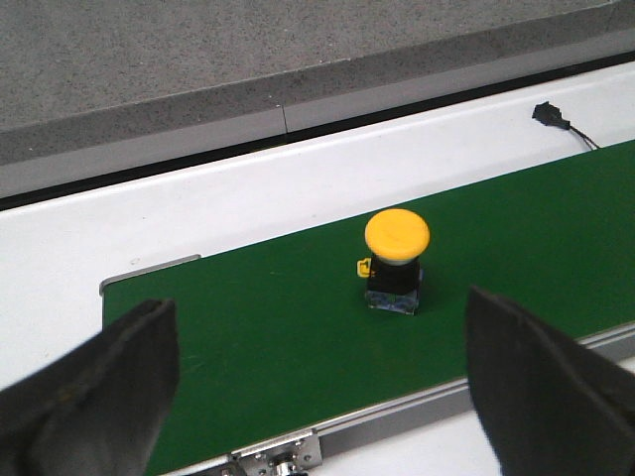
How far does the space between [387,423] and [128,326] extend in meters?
0.267

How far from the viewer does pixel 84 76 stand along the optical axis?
512 millimetres

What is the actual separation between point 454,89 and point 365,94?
11.5 cm

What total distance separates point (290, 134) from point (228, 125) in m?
0.075

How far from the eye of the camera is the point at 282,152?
0.556 m

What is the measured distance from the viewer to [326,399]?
30.3cm

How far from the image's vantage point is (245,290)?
36.0 cm

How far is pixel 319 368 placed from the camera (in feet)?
1.038

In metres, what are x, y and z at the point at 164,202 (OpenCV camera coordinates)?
(-0.164, -0.014, 0.519)

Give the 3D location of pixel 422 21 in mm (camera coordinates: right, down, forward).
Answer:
(112, -210, 528)

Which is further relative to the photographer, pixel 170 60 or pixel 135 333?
pixel 170 60

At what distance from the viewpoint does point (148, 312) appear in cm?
9.8

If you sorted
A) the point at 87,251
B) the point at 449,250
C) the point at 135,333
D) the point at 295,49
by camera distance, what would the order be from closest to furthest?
1. the point at 135,333
2. the point at 449,250
3. the point at 87,251
4. the point at 295,49

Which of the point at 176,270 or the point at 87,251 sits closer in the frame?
the point at 176,270

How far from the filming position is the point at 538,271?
348 millimetres

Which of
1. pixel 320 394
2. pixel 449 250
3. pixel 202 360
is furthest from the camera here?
pixel 449 250

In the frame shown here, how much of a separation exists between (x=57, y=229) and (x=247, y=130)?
224mm

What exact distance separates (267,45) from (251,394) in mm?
368

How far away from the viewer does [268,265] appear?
373 mm

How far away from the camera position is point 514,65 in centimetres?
57.6

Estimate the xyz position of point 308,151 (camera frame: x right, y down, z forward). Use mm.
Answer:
(-12, -74, 554)

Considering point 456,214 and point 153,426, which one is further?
point 456,214

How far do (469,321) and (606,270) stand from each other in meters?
0.283
